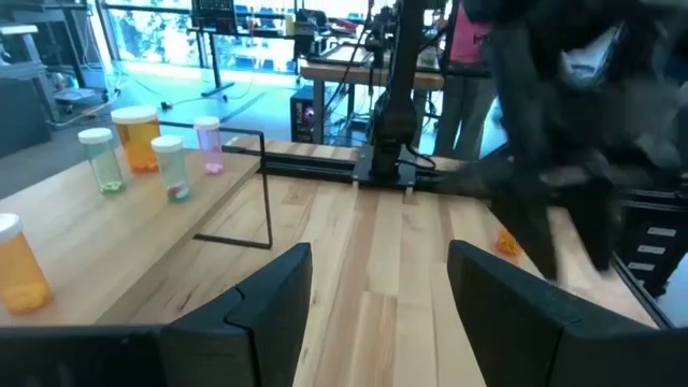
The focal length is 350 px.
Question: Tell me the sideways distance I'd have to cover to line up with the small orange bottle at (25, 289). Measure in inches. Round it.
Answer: left 8

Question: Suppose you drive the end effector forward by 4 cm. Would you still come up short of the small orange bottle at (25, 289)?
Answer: Yes.

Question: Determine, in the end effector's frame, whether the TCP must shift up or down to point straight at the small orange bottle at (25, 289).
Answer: down

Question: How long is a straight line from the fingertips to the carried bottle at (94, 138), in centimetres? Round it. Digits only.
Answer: 34

